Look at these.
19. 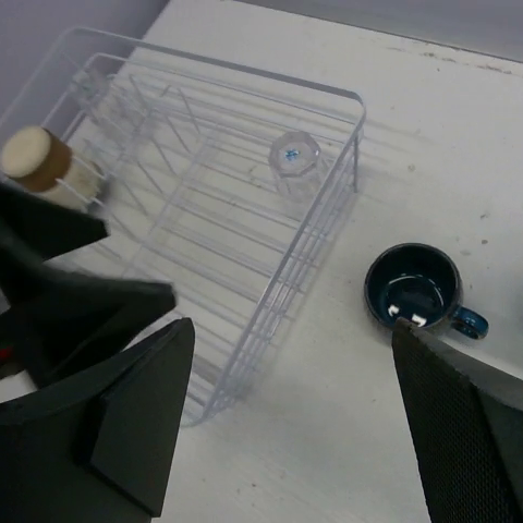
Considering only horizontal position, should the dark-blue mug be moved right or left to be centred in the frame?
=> Left.
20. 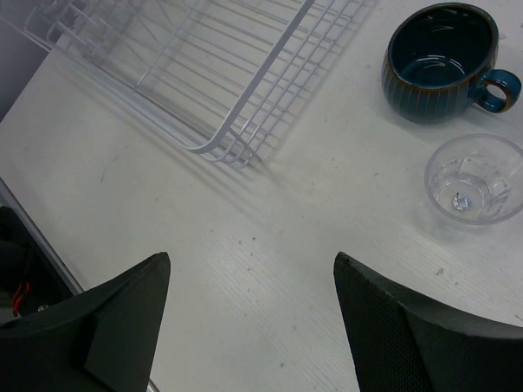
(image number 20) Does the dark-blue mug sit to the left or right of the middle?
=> Right.
